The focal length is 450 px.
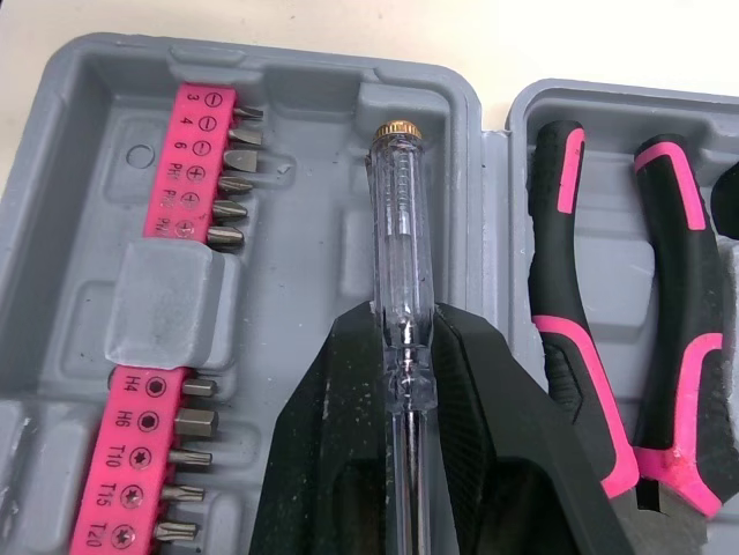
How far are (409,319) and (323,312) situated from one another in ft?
0.10

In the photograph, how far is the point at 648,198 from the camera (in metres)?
0.13

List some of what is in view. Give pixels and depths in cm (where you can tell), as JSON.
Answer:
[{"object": "clear-handled screwdriver", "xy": [396, 231]}, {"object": "pink bit strips", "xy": [185, 161], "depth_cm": 11.7}]

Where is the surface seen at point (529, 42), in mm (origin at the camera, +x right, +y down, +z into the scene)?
(56, -84, 158)

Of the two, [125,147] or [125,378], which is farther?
[125,147]

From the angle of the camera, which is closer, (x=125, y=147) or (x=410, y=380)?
(x=410, y=380)

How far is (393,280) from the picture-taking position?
0.330 ft

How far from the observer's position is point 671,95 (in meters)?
0.13

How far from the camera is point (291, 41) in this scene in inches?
5.94

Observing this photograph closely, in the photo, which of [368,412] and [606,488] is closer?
[368,412]

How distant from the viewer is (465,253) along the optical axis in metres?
0.11

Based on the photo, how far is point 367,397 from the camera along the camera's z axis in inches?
2.56

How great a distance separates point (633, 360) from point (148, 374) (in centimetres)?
12.6

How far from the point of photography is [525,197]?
12.1 centimetres

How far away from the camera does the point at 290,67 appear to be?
0.12 meters

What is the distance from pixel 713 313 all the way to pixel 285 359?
110 mm

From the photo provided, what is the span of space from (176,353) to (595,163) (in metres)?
0.13

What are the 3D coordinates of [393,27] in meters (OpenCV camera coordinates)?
(0.008, -0.088, 0.156)
